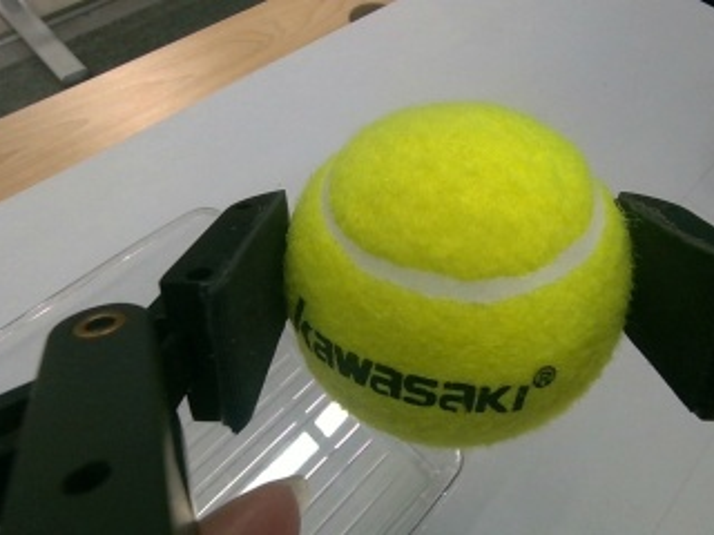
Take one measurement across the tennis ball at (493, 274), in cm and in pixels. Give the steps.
Actual size ≈ 6.7 cm
Endpoints: (286, 274), (630, 274)
Size in pixels = 630 - 286 = 344 px
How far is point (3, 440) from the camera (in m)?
0.067
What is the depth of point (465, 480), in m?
0.233
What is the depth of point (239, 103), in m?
0.355
